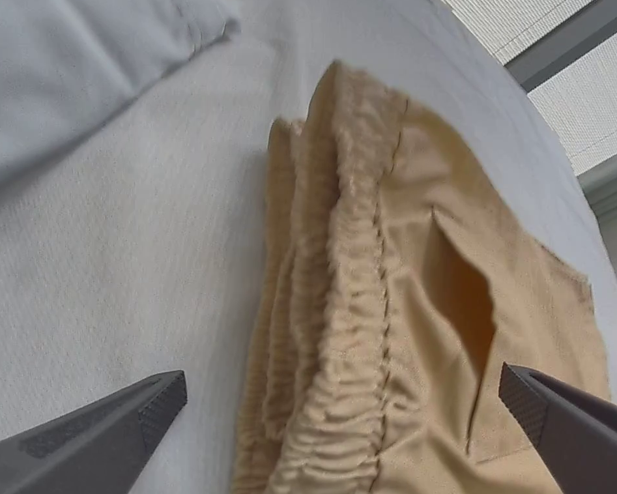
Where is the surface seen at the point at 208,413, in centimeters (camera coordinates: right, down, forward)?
(-3.2, 5.3, 10.1)

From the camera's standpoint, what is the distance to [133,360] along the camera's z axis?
9.4cm

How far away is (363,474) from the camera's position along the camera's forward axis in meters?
0.077

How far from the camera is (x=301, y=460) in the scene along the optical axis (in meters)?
0.075

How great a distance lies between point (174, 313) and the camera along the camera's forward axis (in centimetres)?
10.7

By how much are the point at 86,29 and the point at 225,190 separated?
0.082 meters

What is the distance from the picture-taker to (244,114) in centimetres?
15.6

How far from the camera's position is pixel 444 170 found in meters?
0.166

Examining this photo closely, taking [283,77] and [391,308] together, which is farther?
[283,77]

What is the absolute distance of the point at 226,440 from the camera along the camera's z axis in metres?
0.100

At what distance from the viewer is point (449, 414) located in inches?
4.34

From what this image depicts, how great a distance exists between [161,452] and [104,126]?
4.37 inches

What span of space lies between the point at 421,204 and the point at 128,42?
0.479 feet

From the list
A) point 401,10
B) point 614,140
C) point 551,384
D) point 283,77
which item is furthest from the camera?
point 614,140

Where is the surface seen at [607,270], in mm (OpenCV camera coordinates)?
(842, 92, 748)

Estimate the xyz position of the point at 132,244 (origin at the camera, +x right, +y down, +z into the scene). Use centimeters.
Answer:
(-5.9, 0.0, 10.7)

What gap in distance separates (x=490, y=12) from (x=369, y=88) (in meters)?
1.335

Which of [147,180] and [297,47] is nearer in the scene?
[147,180]

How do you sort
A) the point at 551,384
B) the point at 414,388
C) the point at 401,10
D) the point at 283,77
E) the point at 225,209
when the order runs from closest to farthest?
the point at 551,384 → the point at 414,388 → the point at 225,209 → the point at 283,77 → the point at 401,10

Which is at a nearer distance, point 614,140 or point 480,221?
point 480,221

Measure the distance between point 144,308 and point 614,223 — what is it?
2.182 metres

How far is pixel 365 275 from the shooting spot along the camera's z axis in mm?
97
